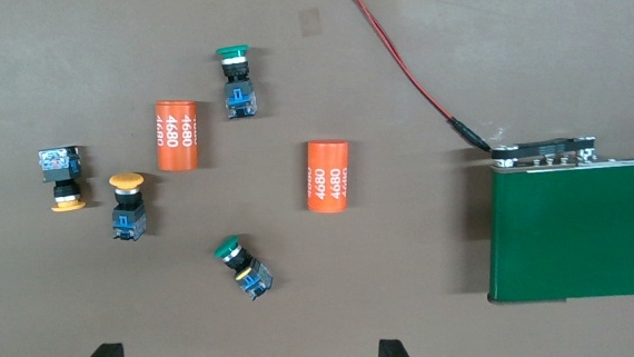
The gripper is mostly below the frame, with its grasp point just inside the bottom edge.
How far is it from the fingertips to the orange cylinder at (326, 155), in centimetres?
34 centimetres
